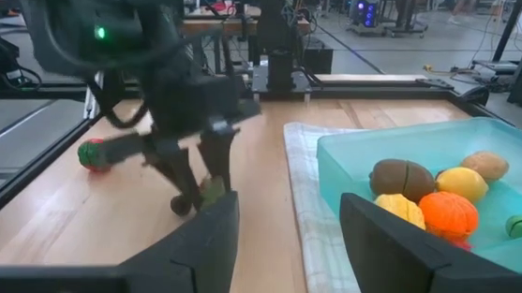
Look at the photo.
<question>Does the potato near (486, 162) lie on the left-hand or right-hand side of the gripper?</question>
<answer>right</answer>
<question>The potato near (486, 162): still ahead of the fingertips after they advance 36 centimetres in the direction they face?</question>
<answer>nope</answer>
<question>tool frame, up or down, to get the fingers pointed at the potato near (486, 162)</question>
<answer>down</answer>
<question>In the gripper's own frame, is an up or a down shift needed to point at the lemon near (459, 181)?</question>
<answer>down</answer>
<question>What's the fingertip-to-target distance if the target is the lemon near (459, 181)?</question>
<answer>approx. 29.9 centimetres</answer>
